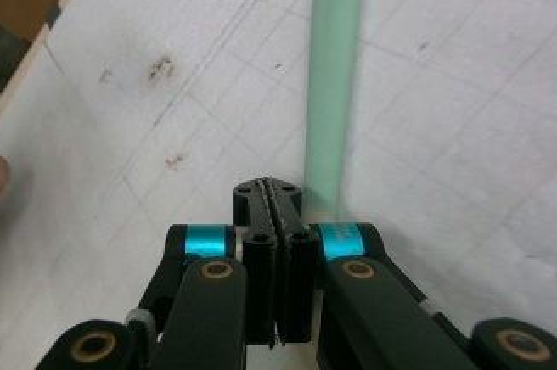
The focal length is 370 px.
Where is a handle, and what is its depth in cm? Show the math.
Location: (330, 95)
Opposite edges: (308, 105), (348, 108)
Size in pixels = sqrt((348 - 308)^2 + (108 - 105)^2) = 40 px
Real size: about 1.2 cm
Depth = focal length * real size / size in pixels = 370 * 1.2 / 40 = 11.1 cm
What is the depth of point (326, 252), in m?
0.075
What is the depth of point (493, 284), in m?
0.074
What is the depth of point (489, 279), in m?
0.075
